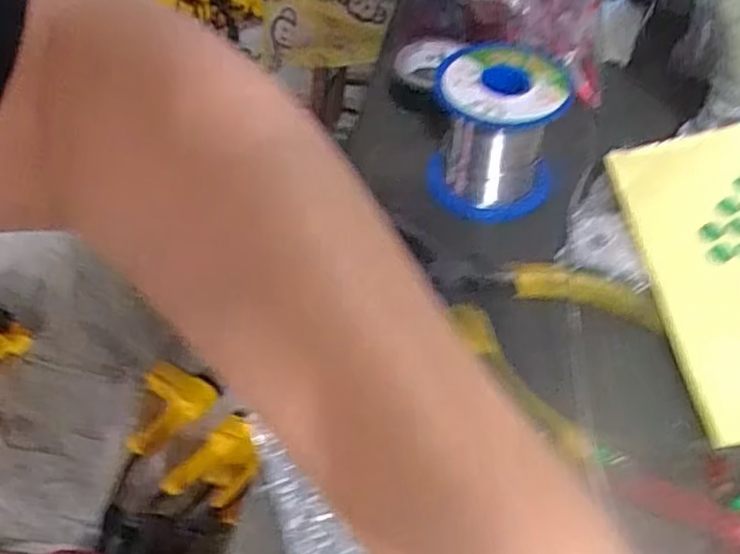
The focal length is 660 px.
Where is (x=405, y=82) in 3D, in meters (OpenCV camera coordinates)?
(0.023, -0.123, 0.415)

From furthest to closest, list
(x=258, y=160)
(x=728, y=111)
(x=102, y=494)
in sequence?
(x=102, y=494)
(x=728, y=111)
(x=258, y=160)

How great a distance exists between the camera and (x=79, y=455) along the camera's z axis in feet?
3.629

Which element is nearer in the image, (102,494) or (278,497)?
(278,497)

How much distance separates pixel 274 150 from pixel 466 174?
0.691 ft

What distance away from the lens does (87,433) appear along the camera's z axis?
1128mm

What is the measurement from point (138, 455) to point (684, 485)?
96.6 centimetres

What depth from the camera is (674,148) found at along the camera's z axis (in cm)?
33.3

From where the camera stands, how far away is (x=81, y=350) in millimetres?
1266

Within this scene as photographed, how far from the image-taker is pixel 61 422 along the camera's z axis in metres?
1.148

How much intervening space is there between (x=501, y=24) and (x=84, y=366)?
108.0 cm

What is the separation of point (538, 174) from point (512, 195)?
0.018 metres

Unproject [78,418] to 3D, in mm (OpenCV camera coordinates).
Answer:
(-512, 249, 1151)

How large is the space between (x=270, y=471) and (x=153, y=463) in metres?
0.879

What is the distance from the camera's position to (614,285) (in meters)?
0.300

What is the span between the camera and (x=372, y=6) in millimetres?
1059

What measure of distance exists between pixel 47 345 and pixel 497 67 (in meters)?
1.188

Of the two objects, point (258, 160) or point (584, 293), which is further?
point (584, 293)

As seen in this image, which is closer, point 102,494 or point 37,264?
point 102,494

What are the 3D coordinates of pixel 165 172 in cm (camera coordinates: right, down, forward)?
(-5.1, -2.6, 16.4)

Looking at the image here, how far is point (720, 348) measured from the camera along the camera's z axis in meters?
0.275

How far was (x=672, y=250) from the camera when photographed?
0.301 m

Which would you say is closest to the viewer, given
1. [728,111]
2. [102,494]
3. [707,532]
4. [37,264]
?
[707,532]
